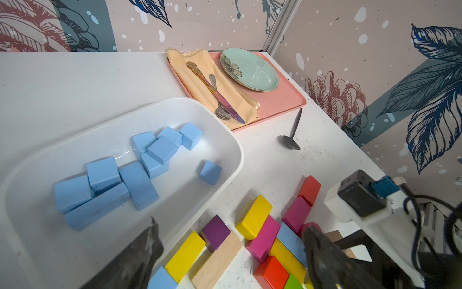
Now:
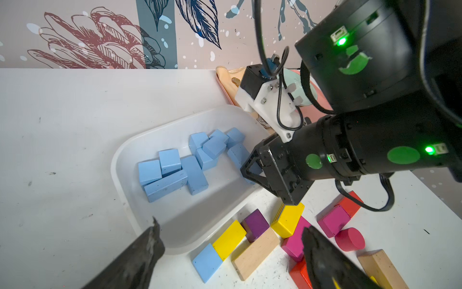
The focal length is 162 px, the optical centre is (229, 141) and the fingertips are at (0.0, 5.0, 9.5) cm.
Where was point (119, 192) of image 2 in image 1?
[10, 238]
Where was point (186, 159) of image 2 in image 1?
[127, 167]
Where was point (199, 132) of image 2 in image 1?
[143, 132]
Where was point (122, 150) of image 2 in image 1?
[18, 173]
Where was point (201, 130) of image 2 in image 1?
[146, 129]
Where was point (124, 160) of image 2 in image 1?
[22, 187]
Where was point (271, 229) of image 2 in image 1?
[234, 232]
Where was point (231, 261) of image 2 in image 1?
[189, 279]
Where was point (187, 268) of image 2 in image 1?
out of view
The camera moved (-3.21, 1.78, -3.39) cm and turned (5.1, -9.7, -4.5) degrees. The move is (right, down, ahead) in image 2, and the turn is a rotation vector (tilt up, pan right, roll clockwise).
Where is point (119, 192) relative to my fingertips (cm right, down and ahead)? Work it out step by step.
Match in image 1: (10, 238)
Lens distortion: small
With the camera's turn undone = (10, 238) rotated by (-5.1, 9.7, 4.5) degrees = (60, 224)
Disparity in x = 60 - 119 = -59 px
Pixels from centre = 60 - 229 = -169 px
Depth = (focal length * move right - pixels from centre * move ahead) / disparity = (162 * (-3.21) - (-169) * (-3.39)) / (-59) = (-520.02 - 572.91) / (-59) = -1092.93 / (-59) = 18.5 cm
Right of the camera ≈ -12.6 cm
Down from the camera ≈ 5.5 cm
From the fingertips = (right, down, depth) - fingertips = (-12.6, 5.5, 18.5) - (0.0, 5.0, 9.5) = (-12.6, 0.5, 9.0) cm
Would closing now pinch that exact spot? no
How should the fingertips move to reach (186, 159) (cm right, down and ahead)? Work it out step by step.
Match in image 1: (127, 167)
Lens distortion: small
With the camera's turn undone = (127, 167) rotated by (-5.1, 9.7, 4.5) degrees = (159, 173)
Disparity in x = 159 - 186 = -27 px
Pixels from centre = 159 - 229 = -70 px
Depth = (focal length * move right - pixels from centre * move ahead) / disparity = (162 * (-3.21) - (-70) * (-3.39)) / (-27) = (-520.02 - 237.3) / (-27) = -757.32 / (-27) = 28.0 cm
Right of the camera ≈ -7.5 cm
Down from the camera ≈ 2.9 cm
From the fingertips = (right, down, depth) - fingertips = (-7.5, 2.9, 28.0) - (0.0, 5.0, 9.5) = (-7.5, -2.1, 18.5) cm
Would closing now pinch that exact spot? no
